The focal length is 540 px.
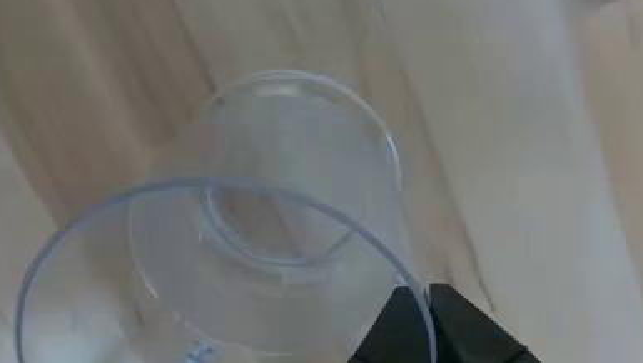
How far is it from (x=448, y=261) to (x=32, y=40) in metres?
0.15

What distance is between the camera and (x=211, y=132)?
0.570ft

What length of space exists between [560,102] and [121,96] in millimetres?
132

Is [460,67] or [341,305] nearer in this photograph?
[460,67]

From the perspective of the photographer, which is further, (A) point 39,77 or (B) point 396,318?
(A) point 39,77

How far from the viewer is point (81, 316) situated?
0.21m

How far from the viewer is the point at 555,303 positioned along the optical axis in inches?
6.58

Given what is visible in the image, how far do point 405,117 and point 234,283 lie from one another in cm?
8.0

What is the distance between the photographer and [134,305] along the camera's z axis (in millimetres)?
199

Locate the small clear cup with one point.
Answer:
(243, 261)

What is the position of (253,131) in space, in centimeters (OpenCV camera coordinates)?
(-2.1, -1.5, 17.2)

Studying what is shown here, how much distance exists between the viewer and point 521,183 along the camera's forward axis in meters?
0.16

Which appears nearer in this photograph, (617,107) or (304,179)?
(617,107)

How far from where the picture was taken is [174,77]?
0.17m

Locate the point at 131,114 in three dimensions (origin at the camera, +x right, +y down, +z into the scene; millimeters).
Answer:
(-60, -21, 177)

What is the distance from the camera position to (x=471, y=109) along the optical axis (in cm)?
15.5

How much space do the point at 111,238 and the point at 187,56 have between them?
0.07 meters

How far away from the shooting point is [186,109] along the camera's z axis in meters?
0.17
